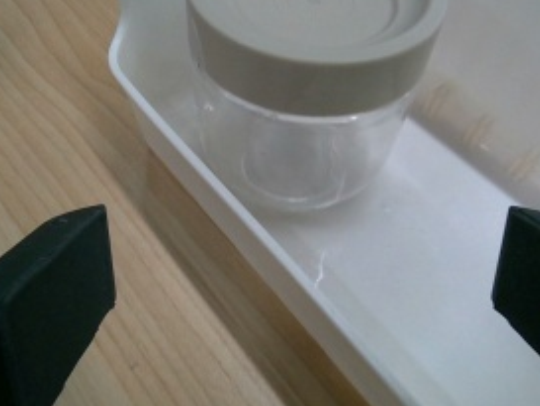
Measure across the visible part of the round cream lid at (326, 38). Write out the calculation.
True size ≈ 6.6 cm
Edge pixels: (190, 38), (432, 38)
Size in pixels = 432 − 190 = 242 px
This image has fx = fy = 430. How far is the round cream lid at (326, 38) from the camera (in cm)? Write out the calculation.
Distance from the camera = focal length × true size / size in pixels = 430 × 6.6 / 242 = 11.7 cm
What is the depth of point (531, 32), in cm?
16.8
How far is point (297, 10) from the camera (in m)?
0.127
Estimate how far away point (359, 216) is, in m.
0.185
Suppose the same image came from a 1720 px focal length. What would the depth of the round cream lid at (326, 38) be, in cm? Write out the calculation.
Distance from the camera = focal length × true size / size in pixels = 1720 × 6.6 / 242 = 46.9 cm
